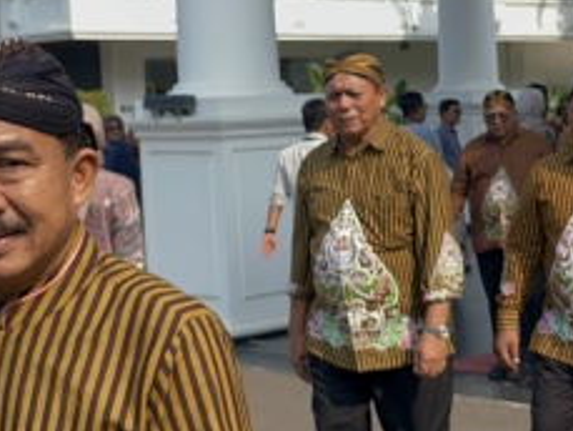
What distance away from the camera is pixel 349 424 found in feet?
17.0

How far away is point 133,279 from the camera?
2222mm

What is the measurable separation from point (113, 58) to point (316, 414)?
2387 centimetres

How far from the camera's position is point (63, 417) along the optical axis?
6.88 ft

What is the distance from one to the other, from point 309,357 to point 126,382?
3266 millimetres

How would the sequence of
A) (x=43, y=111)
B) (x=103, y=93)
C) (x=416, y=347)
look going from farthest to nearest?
(x=103, y=93) → (x=416, y=347) → (x=43, y=111)

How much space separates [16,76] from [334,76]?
123 inches

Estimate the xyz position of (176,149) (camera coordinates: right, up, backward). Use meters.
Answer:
(-0.78, 0.48, -10.78)

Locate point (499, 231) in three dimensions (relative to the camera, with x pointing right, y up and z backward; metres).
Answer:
(1.22, -0.09, -8.34)

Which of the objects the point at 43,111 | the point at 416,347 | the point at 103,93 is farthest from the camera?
the point at 103,93

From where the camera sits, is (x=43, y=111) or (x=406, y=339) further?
(x=406, y=339)

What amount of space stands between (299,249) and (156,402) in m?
3.31

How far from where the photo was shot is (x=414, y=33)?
104 feet

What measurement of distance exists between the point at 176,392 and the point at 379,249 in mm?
3118

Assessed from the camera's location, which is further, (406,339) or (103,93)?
(103,93)

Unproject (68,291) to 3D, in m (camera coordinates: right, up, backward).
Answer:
(-0.31, -0.11, -2.17)

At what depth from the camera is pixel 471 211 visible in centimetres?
879

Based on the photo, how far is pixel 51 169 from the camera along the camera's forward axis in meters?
2.16

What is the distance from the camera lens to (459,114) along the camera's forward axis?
14.6 meters

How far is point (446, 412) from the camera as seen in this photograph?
5.22 meters

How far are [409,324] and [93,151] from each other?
2954 millimetres

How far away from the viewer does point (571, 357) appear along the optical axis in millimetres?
4974

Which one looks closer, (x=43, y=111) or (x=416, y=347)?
(x=43, y=111)
